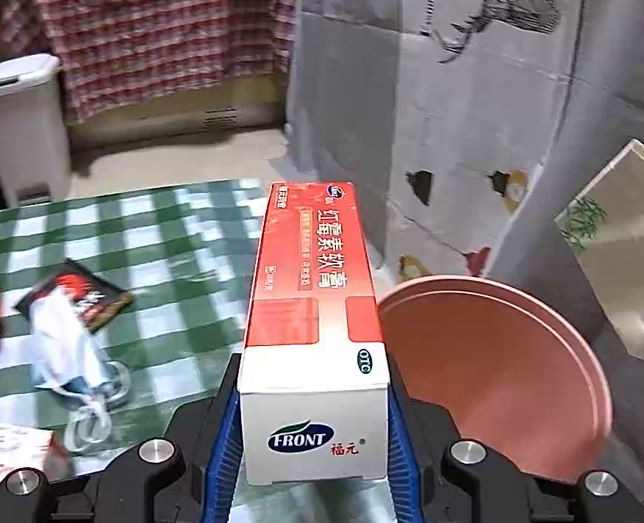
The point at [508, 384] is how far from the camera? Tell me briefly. Estimated at 47.3 centimetres.
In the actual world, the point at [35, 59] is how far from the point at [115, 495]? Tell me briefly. They're about 111.8 centimetres apart.
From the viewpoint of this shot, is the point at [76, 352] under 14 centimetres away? nope
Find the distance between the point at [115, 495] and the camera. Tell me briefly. Somewhere near 6.3 centimetres.
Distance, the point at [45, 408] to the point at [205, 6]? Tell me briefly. I'd say 107.3 centimetres.
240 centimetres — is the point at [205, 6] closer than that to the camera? yep
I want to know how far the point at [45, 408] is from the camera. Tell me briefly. Around 25.4 centimetres.
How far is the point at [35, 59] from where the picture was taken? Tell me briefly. Somewhere near 82.8 centimetres.
